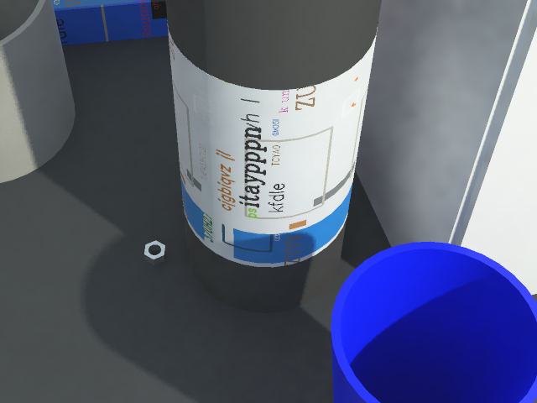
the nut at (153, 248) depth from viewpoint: 0.441 metres
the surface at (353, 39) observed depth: 0.300 metres
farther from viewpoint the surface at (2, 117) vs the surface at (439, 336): the surface at (2, 117)
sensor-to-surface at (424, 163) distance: 0.381 metres
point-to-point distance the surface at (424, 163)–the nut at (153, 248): 0.141 metres
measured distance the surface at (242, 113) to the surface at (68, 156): 0.189 metres
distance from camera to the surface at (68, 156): 0.478 metres
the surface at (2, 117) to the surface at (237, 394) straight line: 0.172 metres
